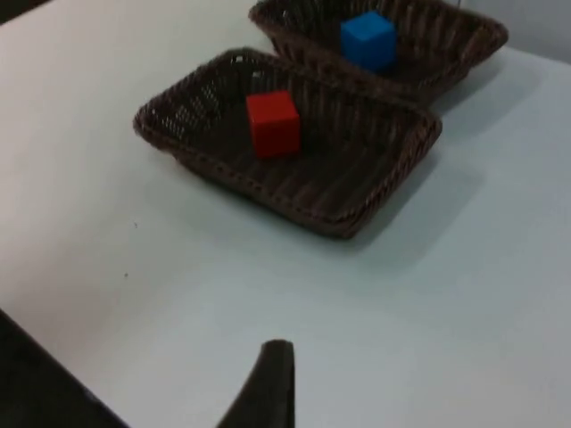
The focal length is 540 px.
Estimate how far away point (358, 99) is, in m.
0.590
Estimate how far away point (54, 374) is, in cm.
44.7
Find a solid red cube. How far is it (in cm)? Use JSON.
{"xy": [274, 118], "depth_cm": 56.6}
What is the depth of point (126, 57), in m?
0.797
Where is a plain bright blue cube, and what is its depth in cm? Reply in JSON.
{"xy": [368, 35], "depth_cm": 65.4}
